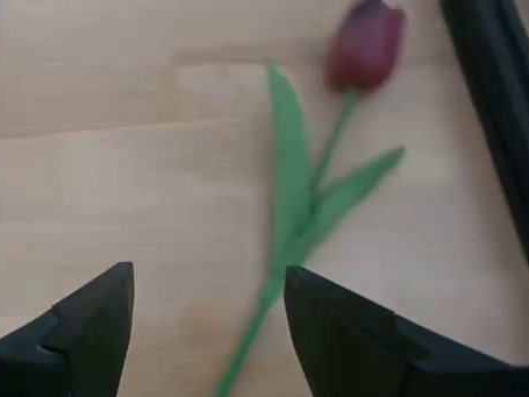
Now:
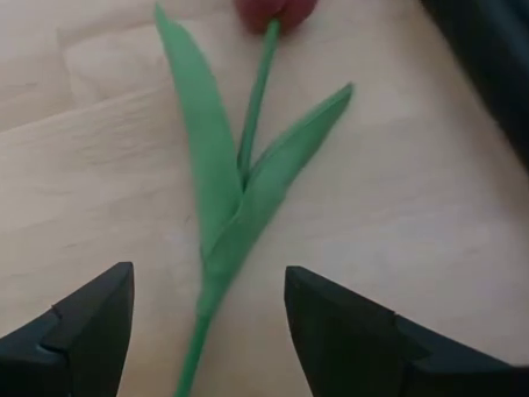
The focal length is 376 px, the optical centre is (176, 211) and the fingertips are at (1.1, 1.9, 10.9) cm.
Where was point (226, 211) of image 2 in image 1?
[293, 227]
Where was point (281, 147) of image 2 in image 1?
[342, 187]
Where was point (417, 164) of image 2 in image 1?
[440, 219]
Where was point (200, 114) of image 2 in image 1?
[287, 150]
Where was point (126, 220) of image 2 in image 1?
[213, 220]
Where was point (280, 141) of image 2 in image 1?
[343, 183]
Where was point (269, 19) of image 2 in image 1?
[349, 82]
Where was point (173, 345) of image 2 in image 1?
[237, 318]
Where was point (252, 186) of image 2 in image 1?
[318, 213]
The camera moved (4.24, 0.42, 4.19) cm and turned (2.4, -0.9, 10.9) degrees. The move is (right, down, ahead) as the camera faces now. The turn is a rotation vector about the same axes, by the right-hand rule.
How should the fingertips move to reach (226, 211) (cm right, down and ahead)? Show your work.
In image 1: (293, 227)
Lens distortion: small
With the camera's turn undone = (293, 227) rotated by (-2.4, 0.9, -10.9) degrees = (302, 220)
Shift in x = 302 - 226 = 76 px
Pixels from centre = 302 - 176 = 126 px
Depth = (focal length * move right - pixels from centre * move ahead) / shift = (376 * 4.24 - 126 * 4.19) / 76 = (1594.24 - 527.94) / 76 = 1066.3 / 76 = 14.0 cm
Right of the camera = (x - centre x) * depth / focal length = (226 - 176) * 14.0 / 376 = 1.9 cm
Down from the camera = (y - centre y) * depth / focal length = (211 - 211) * 14.0 / 376 = 0.0 cm
Offset = (right, down, depth) - fingertips = (1.9, 0.0, 14.0) - (1.1, 1.9, 10.9) = (0.8, -1.9, 3.1) cm
Between the fingers? no
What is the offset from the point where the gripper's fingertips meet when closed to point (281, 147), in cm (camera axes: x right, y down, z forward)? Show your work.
In image 1: (342, 187)
Lens distortion: small
With the camera's turn undone = (342, 187) rotated by (-2.4, 0.9, -10.9) degrees = (342, 171)
Shift in x = 342 - 281 = 61 px
Pixels from centre = 342 - 176 = 166 px
Depth = (focal length * move right - pixels from centre * move ahead) / shift = (376 * 4.24 - 166 * 4.19) / 61 = (1594.24 - 695.54) / 61 = 898.7 / 61 = 14.7 cm
Right of the camera = (x - centre x) * depth / focal length = (281 - 176) * 14.7 / 376 = 4.1 cm
Down from the camera = (y - centre y) * depth / focal length = (147 - 211) * 14.7 / 376 = -2.5 cm
Offset = (right, down, depth) - fingertips = (4.1, -2.5, 14.7) - (1.1, 1.9, 10.9) = (3.0, -4.4, 3.8) cm
Between the fingers? no
